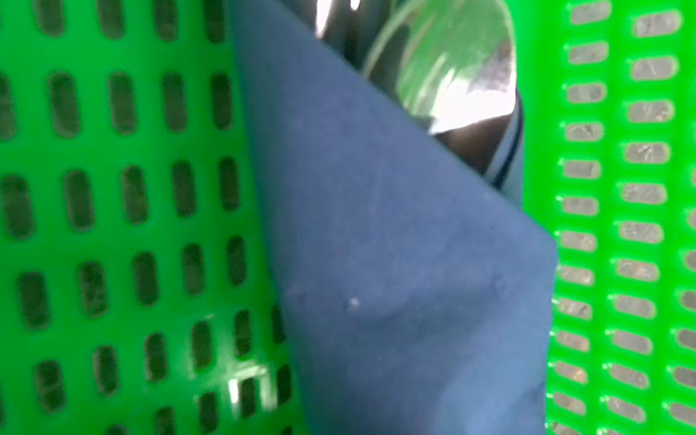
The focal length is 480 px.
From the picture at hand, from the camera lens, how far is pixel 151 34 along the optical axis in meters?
0.071

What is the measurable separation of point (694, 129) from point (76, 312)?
0.347 feet

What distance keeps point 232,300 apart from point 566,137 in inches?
2.96

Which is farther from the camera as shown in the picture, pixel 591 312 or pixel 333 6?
pixel 591 312

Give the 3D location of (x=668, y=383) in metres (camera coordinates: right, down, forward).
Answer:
(0.067, 0.032, 0.092)

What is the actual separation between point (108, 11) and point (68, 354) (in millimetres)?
44

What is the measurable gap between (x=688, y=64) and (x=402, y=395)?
0.075 meters

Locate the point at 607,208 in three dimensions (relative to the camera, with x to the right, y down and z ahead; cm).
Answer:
(5.5, -0.2, 9.5)

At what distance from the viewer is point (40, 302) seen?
69mm

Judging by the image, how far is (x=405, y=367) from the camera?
0.256ft

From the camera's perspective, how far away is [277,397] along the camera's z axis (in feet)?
0.295

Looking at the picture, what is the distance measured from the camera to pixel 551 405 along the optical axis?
11.4cm

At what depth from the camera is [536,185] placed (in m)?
0.106

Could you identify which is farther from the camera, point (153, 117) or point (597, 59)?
point (597, 59)

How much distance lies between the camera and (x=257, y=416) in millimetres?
88

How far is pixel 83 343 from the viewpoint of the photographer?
7.2cm

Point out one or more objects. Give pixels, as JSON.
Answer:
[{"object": "rolled paper napkin", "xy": [374, 268]}]
